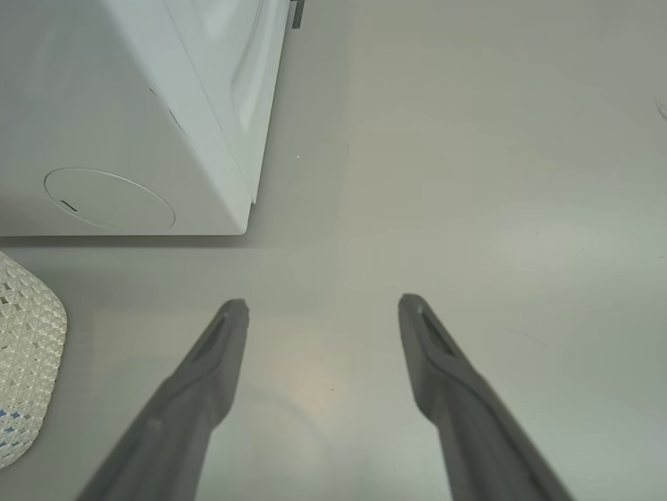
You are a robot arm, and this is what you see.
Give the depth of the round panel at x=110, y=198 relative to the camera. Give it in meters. 0.318
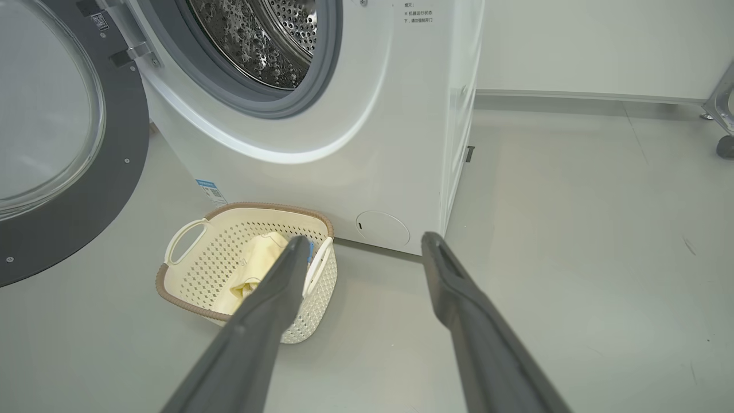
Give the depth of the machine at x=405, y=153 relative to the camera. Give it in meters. 0.388
